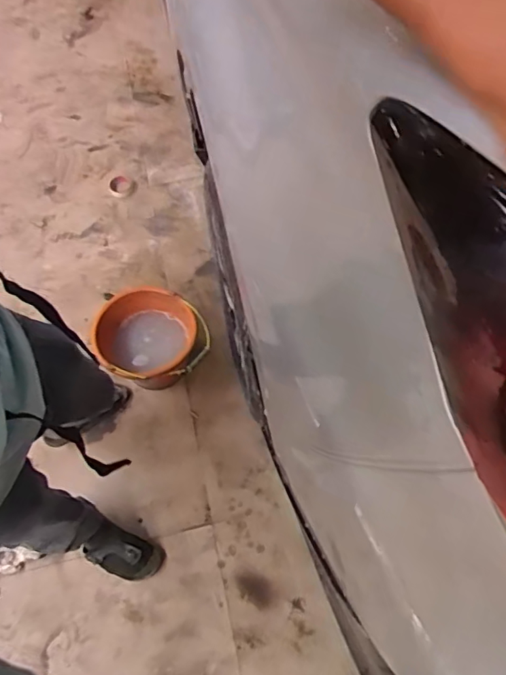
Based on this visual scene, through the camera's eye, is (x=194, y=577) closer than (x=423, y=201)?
No

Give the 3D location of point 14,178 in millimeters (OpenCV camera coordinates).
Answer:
(-927, -617, 2004)

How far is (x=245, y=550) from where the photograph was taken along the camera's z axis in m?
1.356

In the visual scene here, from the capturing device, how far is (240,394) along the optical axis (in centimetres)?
153.4

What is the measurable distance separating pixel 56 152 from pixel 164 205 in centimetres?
55.9

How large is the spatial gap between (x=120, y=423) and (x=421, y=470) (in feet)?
4.228

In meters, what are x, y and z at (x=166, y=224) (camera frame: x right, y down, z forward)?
(-0.313, -0.410, 1.876)

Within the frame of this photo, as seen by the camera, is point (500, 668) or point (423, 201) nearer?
point (423, 201)

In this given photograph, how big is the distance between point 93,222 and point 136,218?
0.508 feet

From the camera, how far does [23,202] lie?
1928 millimetres

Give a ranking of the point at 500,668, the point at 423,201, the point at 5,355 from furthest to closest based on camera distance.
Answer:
the point at 5,355
the point at 500,668
the point at 423,201

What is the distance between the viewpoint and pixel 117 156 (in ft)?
6.804

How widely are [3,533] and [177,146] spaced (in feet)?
5.820

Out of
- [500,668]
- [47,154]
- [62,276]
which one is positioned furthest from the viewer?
[47,154]

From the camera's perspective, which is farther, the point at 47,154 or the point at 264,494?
the point at 47,154

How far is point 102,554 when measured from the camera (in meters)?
1.312

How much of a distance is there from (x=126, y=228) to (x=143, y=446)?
2.689 feet

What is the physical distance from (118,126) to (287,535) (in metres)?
1.750

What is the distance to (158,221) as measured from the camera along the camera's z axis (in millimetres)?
1887

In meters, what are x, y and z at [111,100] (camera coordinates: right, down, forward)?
(-0.622, -1.045, 2.272)

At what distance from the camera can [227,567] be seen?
4.435 ft

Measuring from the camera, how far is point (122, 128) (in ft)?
7.073

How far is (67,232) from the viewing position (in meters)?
1.865
